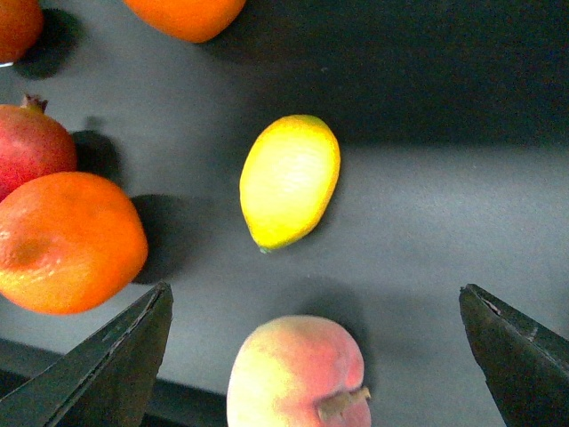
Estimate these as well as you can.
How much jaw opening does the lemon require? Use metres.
Maybe 0.055 m.
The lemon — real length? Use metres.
Probably 0.083 m.
